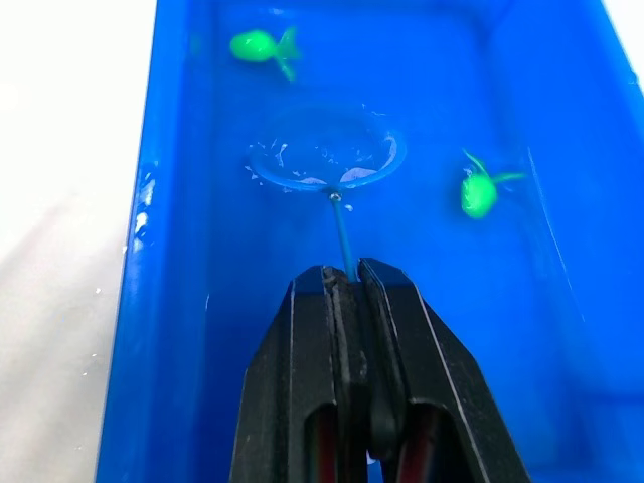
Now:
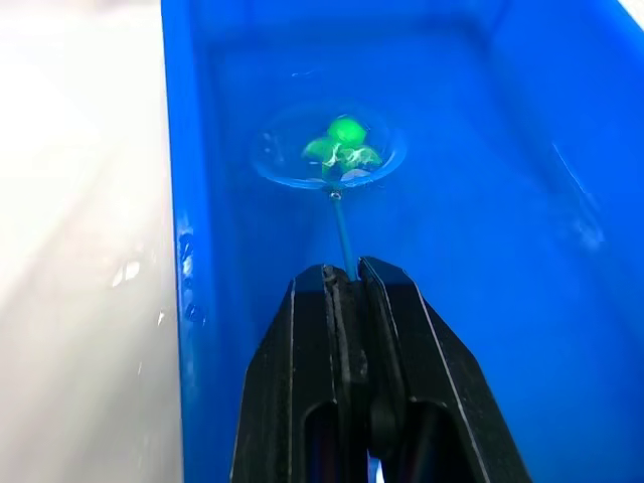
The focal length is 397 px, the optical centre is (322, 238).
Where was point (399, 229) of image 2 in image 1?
hidden
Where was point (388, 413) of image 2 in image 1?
on the gripper
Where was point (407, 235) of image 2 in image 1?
hidden
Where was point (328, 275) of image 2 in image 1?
on the gripper
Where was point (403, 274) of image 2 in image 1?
on the gripper
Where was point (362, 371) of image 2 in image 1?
on the gripper
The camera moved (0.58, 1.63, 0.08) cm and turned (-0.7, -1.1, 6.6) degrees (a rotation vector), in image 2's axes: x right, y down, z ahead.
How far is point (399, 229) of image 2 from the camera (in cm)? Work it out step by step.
In image 1: hidden, so can't triangulate
Depth: about 17.4 cm
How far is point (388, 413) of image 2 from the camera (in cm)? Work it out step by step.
In image 1: it moves with the camera, so can't triangulate
Depth: about 5.9 cm
